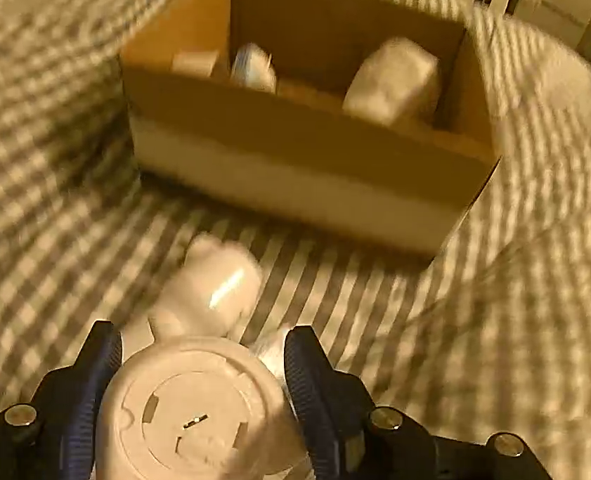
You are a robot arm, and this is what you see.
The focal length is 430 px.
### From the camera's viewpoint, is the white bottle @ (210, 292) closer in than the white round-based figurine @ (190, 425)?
no

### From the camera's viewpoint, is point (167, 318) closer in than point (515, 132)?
yes

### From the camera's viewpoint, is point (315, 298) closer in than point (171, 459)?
no

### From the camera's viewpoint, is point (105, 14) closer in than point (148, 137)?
no

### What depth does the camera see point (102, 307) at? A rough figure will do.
around 23 cm

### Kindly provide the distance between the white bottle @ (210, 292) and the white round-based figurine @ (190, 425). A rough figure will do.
around 13 cm

